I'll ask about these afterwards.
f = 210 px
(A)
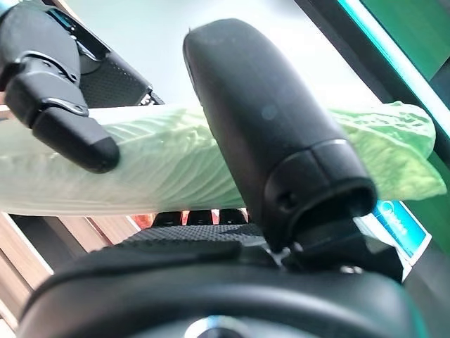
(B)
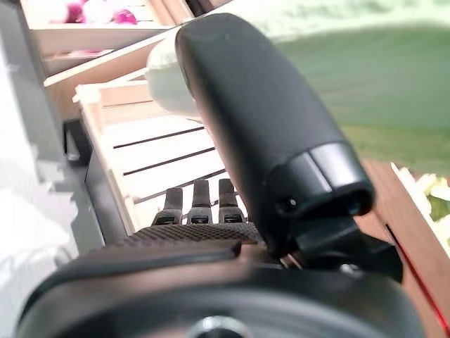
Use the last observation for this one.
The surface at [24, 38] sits 0.88 meters from the camera.
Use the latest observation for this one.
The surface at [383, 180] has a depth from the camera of 0.36 meters.
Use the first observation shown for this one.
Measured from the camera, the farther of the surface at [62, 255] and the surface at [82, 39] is the surface at [62, 255].
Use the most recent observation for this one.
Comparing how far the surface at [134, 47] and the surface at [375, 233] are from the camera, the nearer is the surface at [375, 233].
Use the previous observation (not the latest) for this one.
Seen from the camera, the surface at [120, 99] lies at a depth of 0.21 meters.
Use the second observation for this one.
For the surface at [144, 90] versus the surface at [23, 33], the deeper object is the surface at [23, 33].
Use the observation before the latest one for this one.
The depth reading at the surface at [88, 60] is 0.19 meters.
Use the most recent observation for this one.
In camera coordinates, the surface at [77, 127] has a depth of 0.58 meters.
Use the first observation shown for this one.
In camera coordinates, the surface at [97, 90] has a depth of 0.20 meters.
